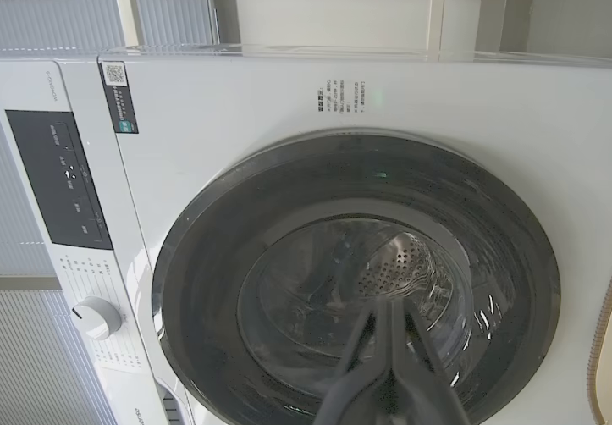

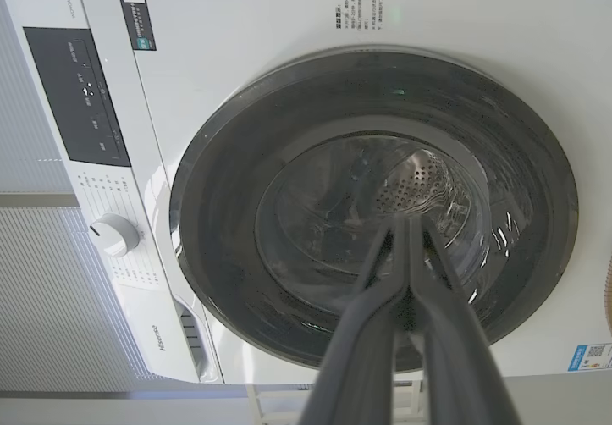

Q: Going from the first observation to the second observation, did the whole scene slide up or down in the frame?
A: up
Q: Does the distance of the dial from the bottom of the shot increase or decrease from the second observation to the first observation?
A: decrease
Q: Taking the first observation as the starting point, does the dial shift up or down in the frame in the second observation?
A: up
